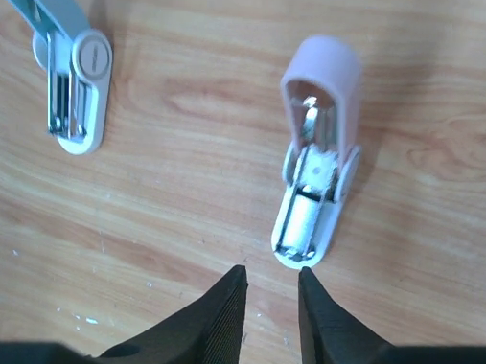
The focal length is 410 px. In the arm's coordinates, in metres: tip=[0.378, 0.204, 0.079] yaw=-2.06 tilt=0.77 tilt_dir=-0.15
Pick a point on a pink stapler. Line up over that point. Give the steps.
Pink stapler: pixel (320, 83)
Where the gripper would land: (304, 249)
Gap right in the image: about 0.019 m
Gap up in the image: about 0.064 m
Image right, in the arm's axes = (cos(yaw), sin(yaw)) = (cos(-2.06), sin(-2.06)) = (-0.470, -0.883)
Image up, in the arm's axes = (-sin(yaw), cos(yaw)) = (0.883, -0.470)
Move = gap right * image right + gap up * image up = 0.019 * (-0.470, -0.883) + 0.064 * (0.883, -0.470) = (0.048, -0.047) m
Goal = tip + move = (0.378, 0.204) + (0.048, -0.047) = (0.426, 0.157) m
Length of the move = sqrt(0.048^2 + (-0.047)^2) = 0.067 m
Lined up before the move (within 0.02 m)? 0.067 >= 0.02, so no
